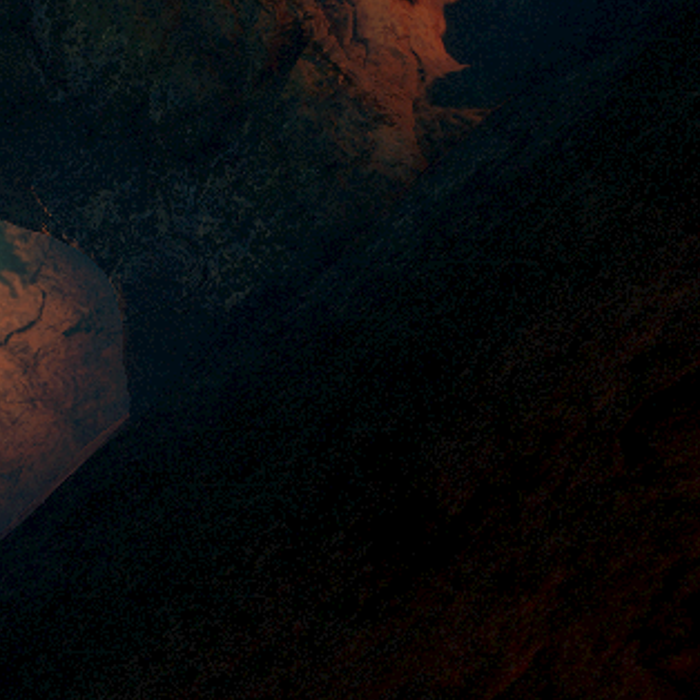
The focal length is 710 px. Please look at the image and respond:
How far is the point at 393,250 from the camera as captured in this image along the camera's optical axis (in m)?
4.13

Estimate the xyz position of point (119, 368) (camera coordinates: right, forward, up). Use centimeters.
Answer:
(-430, 1265, -35)

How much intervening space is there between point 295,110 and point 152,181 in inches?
71.2

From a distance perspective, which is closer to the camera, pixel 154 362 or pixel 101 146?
pixel 101 146

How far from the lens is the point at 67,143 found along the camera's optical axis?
255 inches

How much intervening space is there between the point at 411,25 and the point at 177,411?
13.3 feet

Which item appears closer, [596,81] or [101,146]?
[596,81]

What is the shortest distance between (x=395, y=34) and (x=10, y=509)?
8.89m

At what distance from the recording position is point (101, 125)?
5.62 meters

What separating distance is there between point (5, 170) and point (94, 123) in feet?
6.59

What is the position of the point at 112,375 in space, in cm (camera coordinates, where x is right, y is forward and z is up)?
(-440, 1255, -47)

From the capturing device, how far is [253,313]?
5.44 meters

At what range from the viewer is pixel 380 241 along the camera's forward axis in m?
4.46

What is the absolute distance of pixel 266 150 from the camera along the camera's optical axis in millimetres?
5289

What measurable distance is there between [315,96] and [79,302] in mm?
8869

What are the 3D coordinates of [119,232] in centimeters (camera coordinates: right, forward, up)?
(-239, 704, 121)

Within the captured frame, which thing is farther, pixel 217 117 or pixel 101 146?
pixel 101 146

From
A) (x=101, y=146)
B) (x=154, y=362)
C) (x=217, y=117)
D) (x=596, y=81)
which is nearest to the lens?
(x=596, y=81)

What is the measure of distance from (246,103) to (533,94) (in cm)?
201

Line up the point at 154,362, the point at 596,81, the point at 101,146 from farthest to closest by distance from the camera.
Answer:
the point at 154,362 > the point at 101,146 > the point at 596,81

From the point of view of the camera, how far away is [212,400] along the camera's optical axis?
4172 mm

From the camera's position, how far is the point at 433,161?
534cm

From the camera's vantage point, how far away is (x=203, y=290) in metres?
6.64
